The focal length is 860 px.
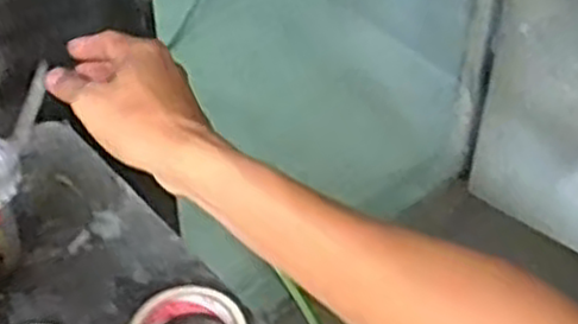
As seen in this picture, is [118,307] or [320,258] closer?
[320,258]

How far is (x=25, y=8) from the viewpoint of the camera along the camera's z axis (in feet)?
2.842

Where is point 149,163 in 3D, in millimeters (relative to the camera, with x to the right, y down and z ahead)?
(-78, 1, 481)

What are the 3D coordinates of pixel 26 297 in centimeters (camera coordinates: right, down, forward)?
(-22.6, 11.7, 74.6)

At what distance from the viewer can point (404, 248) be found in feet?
1.378

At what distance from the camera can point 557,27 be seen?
4.688 feet

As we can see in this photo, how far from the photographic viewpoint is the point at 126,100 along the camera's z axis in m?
0.489

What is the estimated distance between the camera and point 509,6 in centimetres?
147.9

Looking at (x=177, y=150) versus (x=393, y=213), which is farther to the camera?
(x=393, y=213)

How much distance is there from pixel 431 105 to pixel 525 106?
0.522 metres

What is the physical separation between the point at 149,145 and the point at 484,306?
0.200 meters

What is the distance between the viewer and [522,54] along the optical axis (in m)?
1.511

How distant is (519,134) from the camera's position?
1.612 metres

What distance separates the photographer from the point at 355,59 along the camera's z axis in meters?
2.149

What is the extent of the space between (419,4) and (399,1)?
6.7cm

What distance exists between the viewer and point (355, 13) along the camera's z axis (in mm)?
2129

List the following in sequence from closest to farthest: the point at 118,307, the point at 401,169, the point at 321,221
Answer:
the point at 321,221 < the point at 118,307 < the point at 401,169

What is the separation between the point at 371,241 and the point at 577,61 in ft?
3.685

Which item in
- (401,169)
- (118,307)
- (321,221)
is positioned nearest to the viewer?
(321,221)

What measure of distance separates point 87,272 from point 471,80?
108.3 centimetres

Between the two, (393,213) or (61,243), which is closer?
(61,243)

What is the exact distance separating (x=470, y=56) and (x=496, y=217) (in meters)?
0.366

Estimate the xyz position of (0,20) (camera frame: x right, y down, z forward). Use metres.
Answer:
(-0.289, -0.142, 0.857)
